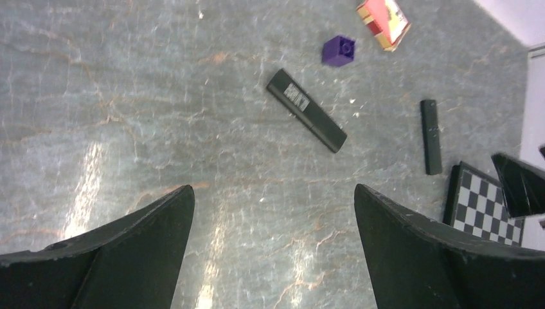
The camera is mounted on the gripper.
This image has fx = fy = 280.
Q: how much distance between gripper fingers and the purple cube
A: ~0.315 metres.
Q: how much distance between gripper fingers and the pale grey sticker
A: ~0.278 metres.
